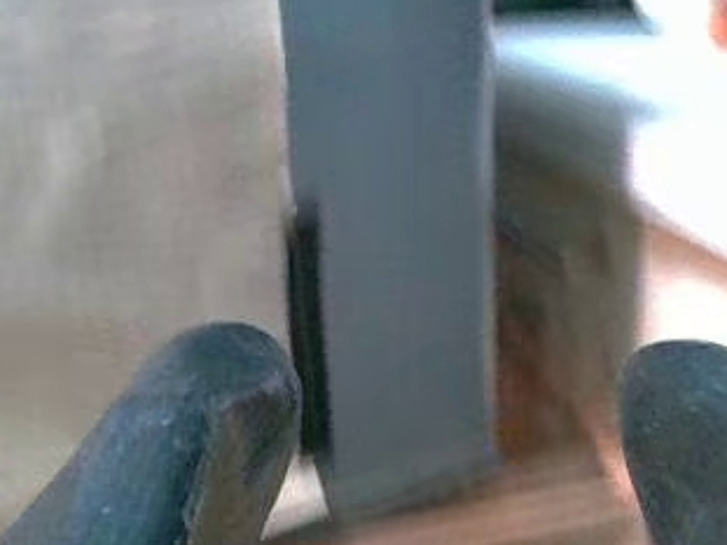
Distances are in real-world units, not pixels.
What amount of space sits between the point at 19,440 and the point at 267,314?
99mm

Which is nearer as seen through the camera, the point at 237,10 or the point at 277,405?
the point at 277,405

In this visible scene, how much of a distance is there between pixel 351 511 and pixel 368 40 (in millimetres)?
205

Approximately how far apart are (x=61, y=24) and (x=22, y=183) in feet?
0.172

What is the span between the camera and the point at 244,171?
336 millimetres

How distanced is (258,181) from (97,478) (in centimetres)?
27.6

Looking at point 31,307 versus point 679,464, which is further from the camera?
point 31,307

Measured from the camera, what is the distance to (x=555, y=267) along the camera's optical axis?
2.007 feet

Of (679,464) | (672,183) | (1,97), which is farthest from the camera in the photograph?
(672,183)

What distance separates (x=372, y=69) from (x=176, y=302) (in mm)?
109

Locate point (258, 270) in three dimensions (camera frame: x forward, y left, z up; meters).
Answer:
(0.353, 0.038, 0.001)

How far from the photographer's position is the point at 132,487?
0.067m

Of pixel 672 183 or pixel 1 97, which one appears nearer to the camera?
pixel 1 97

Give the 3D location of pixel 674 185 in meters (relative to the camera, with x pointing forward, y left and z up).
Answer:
(0.470, -0.154, 0.043)

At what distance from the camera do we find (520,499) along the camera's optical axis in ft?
1.462

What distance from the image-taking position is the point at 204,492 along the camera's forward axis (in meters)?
0.069

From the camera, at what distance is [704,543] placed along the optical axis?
81 mm

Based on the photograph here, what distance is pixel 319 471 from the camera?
40.7cm

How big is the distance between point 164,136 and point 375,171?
8.0cm

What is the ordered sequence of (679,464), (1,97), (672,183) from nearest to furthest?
1. (679,464)
2. (1,97)
3. (672,183)

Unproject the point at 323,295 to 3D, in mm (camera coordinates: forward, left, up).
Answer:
(370, 15, -9)

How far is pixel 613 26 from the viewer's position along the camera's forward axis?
32.48 inches

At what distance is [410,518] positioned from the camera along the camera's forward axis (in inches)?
17.27
